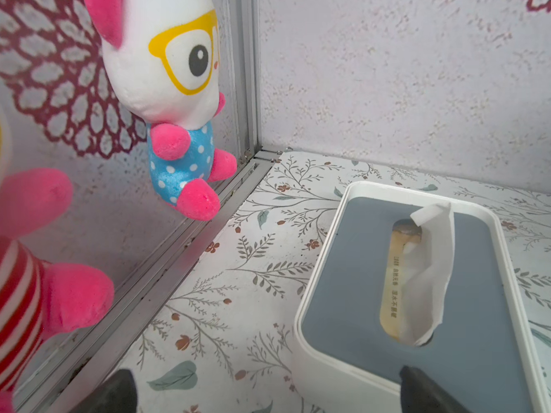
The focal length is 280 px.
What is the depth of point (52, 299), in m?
0.149
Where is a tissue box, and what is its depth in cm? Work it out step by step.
Pixel: (479, 358)
Endpoints: (297, 311), (526, 317)
Size in the image = sqrt((526 - 297)^2 + (317 - 311)^2) = 229 px
Real size ≈ 12.7 cm
Distance from the camera = focal length * real size / size in the image = 280 * 12.7 / 229 = 15.5 cm
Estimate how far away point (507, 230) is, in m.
0.292
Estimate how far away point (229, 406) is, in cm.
18.0
